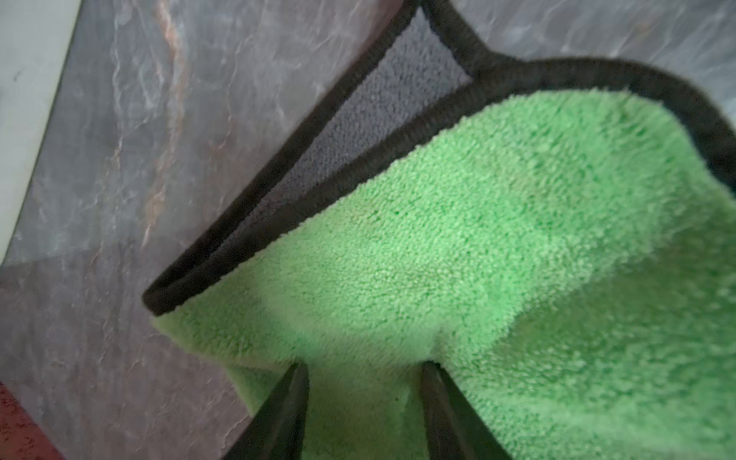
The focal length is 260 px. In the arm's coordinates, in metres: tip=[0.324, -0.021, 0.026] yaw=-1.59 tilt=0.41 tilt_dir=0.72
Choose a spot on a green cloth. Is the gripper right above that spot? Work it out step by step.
Green cloth: at (530, 257)
Where the gripper would land: (377, 346)
Error right in the image ≈ 0.047 m
Error up in the image ≈ 0.047 m
Image right, in the arm's axes = (cos(yaw), sin(yaw)) = (cos(-1.59), sin(-1.59)) = (-0.019, -1.000)
Image up, in the arm's axes = (-sin(yaw), cos(yaw)) = (1.000, -0.019)
Move = error right × image right + error up × image up = 0.047 × (-0.019, -1.000) + 0.047 × (1.000, -0.019) = (0.046, -0.048) m
Goal = tip + move = (0.324, -0.021) + (0.046, -0.048) = (0.370, -0.069) m
Distance to move = √(0.046² + (-0.048)²) = 0.066 m
Lined up (within 0.02 m)? 0.066 ≥ 0.02, so no
